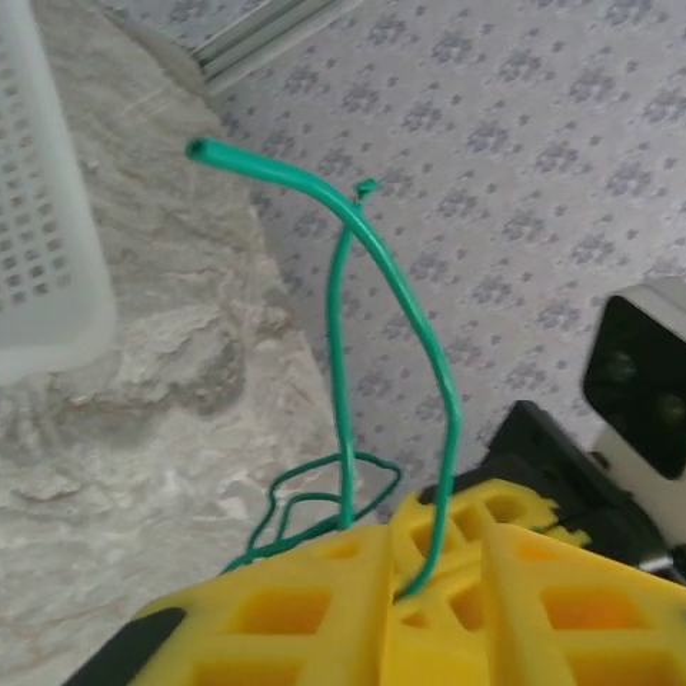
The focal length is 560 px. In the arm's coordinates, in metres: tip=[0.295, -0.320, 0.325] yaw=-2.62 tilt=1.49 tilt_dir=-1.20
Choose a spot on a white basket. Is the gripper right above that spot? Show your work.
White basket: at (39, 296)
Going straight down, the gripper lands: left of the image
Gap right in the image ≈ -0.039 m (measured in the arm's xy plane; from this camera angle, the point appears right of the landing spot)
Gap up in the image ≈ 0.203 m
Image right, in the arm's axes = (cos(yaw), sin(yaw)) = (cos(-2.62), sin(-2.62)) = (-0.867, -0.498)
Image up, in the arm's axes = (-sin(yaw), cos(yaw)) = (0.498, -0.867)
Move = gap right * image right + gap up * image up = -0.039 * (-0.867, -0.498) + 0.203 * (0.498, -0.867) = (0.135, -0.157) m
Goal = tip + move = (0.295, -0.320) + (0.135, -0.157) = (0.430, -0.477) m
Distance to move = sqrt(0.135^2 + (-0.157)^2) = 0.207 m
Lined up (within 0.02 m)? 0.207 >= 0.02, so no
